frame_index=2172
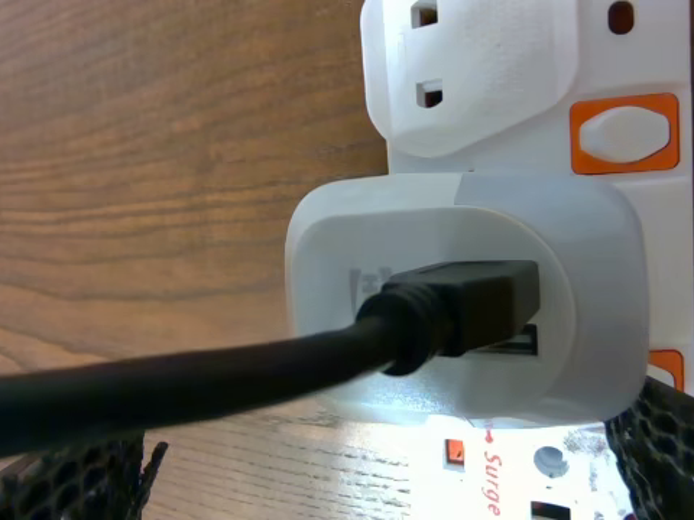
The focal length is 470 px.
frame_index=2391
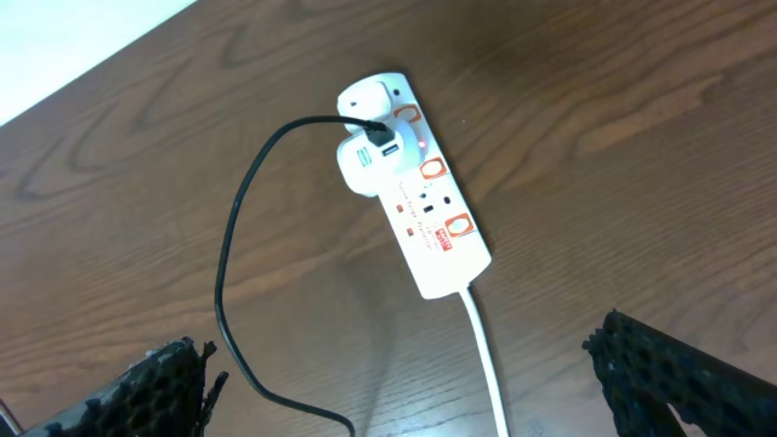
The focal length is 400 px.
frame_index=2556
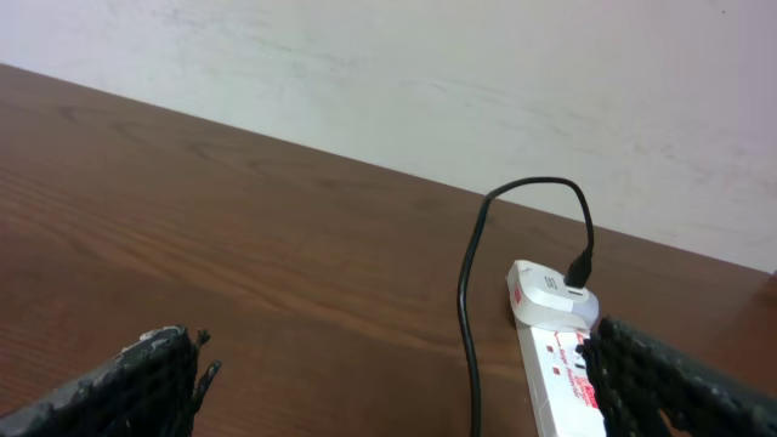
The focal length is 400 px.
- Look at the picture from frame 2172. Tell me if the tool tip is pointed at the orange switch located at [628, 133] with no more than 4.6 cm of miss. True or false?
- False.
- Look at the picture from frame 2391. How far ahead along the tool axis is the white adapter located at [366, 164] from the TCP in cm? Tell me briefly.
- The white adapter located at [366, 164] is 23.5 cm ahead.
